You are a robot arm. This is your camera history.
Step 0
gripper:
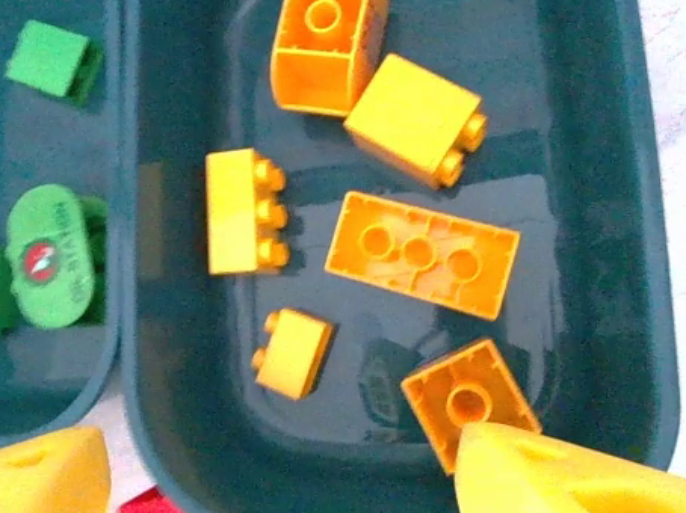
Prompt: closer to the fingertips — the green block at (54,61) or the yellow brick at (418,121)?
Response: The yellow brick.

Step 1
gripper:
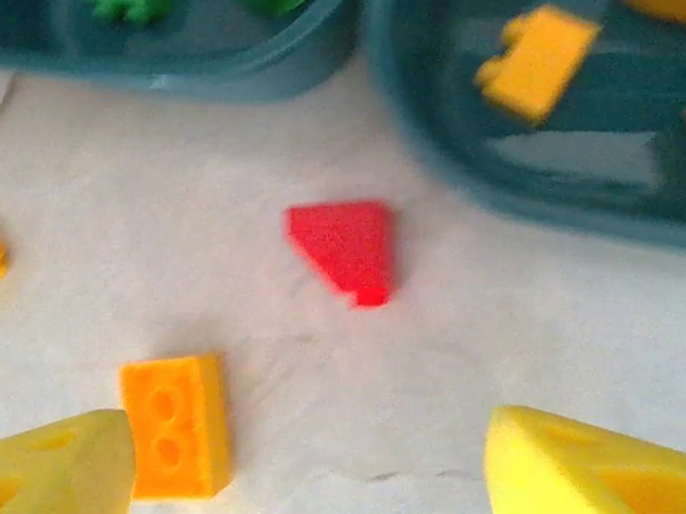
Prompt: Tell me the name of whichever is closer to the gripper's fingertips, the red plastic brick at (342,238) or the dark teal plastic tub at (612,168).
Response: The red plastic brick.

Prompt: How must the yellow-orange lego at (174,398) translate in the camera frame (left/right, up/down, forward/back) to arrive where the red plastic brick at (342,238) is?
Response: 5.7 centimeters right, 5.7 centimeters up, 2.3 centimeters back.

